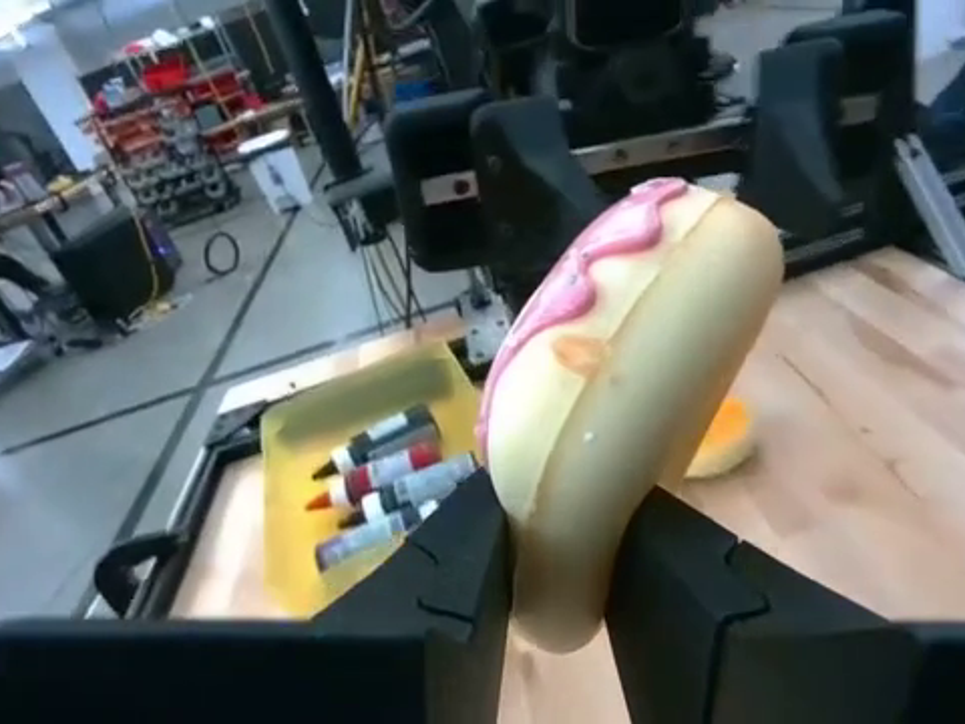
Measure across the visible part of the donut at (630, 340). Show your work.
Actual span ≈ 5.2 cm
Edges: (515, 554), (708, 192)
Span in the image = sqrt((708 - 515)^2 + (554 - 192)^2) = 410 px
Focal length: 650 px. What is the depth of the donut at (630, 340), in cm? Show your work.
Depth = focal length * actual span / span in the image = 650 * 5.2 / 410 = 8.2 cm
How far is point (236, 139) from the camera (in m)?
5.198
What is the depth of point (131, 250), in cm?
409.5
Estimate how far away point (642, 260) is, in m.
0.079
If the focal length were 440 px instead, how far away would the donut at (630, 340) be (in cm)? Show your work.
Depth = focal length * actual span / span in the image = 440 * 5.2 / 410 = 5.6 cm
